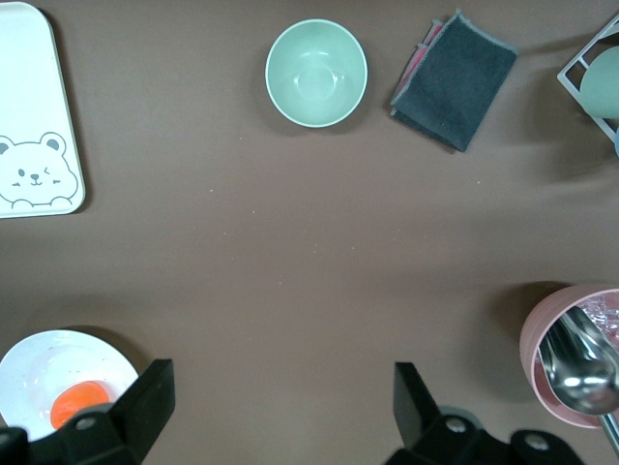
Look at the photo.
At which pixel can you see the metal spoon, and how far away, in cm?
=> (581, 373), 50.8cm
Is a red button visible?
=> No
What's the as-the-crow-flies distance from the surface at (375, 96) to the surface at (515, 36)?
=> Around 19.3cm
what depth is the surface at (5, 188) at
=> Around 52.3cm
